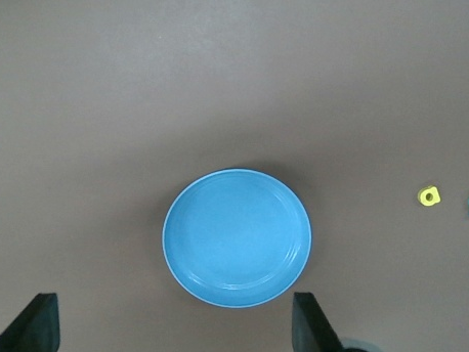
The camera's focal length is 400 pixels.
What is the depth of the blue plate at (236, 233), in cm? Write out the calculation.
Real span ≈ 19.5 cm
Edge pixels: (163, 238), (310, 238)
Span in the image = 310 - 163 = 147 px
Distance = focal length * real span / span in the image = 400 * 19.5 / 147 = 53.1 cm
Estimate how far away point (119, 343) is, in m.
0.58
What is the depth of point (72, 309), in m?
0.57
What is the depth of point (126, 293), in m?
0.57
